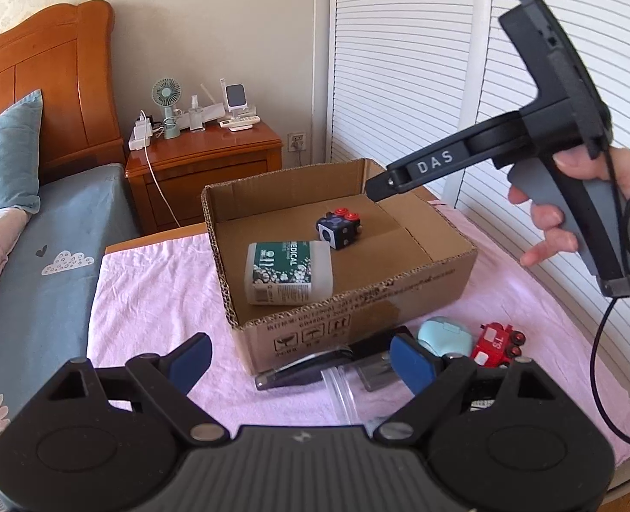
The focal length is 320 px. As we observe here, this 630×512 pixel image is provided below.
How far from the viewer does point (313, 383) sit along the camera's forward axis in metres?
0.27

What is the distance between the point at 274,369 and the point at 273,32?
1242 mm

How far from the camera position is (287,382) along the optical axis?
257 mm

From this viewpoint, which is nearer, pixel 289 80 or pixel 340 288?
pixel 340 288

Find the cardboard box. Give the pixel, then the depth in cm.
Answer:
[349, 313], 26.7 cm

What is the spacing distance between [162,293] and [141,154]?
69.9 centimetres

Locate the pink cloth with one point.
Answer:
(150, 291)

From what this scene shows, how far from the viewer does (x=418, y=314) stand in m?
0.32

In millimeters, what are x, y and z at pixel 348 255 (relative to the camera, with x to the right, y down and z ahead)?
(40, -1, 381)

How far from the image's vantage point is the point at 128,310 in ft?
1.06

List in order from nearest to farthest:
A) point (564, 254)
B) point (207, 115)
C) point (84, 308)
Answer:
point (84, 308) → point (564, 254) → point (207, 115)

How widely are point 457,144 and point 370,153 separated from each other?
3.368 ft

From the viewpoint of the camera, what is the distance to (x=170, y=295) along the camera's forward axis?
1.141ft

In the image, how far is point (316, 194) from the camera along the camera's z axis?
47.7cm

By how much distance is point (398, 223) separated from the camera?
1.430 ft

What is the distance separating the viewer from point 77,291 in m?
0.45

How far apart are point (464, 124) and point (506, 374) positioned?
27.55 inches

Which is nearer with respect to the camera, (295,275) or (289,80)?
(295,275)

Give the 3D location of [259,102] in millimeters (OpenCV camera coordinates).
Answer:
(-222, -628, 1193)
